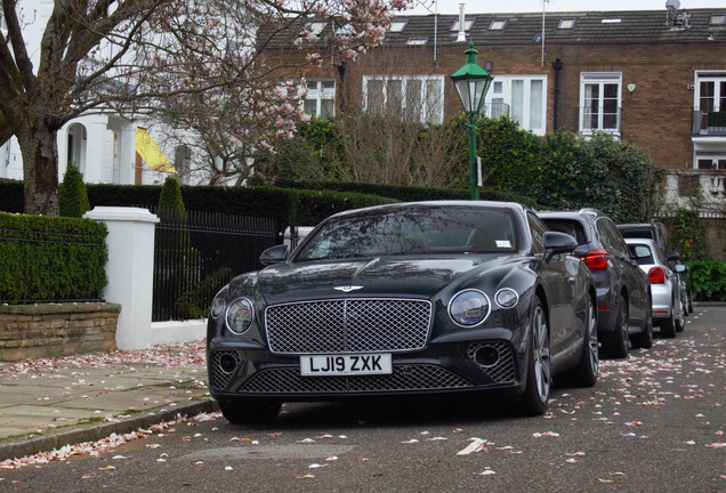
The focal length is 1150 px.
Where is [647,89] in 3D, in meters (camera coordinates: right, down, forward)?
(10.64, -5.87, 42.81)

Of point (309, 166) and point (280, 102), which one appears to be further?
point (309, 166)

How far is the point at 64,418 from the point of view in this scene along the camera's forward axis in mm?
7723

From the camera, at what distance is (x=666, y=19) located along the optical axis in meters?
44.2

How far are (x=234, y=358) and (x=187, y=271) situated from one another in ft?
25.9

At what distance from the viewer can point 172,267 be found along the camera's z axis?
14.9 m

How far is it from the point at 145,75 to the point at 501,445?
406 inches

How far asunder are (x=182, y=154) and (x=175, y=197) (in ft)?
51.3

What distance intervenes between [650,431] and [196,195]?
1365cm

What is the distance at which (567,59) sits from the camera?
141 ft

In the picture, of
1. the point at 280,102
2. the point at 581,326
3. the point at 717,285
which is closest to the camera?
the point at 581,326

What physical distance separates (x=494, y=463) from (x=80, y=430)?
9.01 ft

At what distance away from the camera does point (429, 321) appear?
7148 mm

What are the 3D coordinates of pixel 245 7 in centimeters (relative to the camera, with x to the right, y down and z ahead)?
(-160, -327, 1568)

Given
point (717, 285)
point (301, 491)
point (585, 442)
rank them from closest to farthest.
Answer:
point (301, 491), point (585, 442), point (717, 285)

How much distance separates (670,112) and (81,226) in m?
33.4

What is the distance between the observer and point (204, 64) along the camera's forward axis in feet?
53.3

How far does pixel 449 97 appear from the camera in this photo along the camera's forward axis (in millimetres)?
33969

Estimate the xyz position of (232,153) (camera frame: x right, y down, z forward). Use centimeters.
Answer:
(-339, -241, 2967)

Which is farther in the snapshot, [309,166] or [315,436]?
[309,166]

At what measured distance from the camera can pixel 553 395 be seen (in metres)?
9.23

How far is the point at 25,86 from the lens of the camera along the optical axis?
603 inches

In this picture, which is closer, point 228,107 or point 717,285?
point 228,107
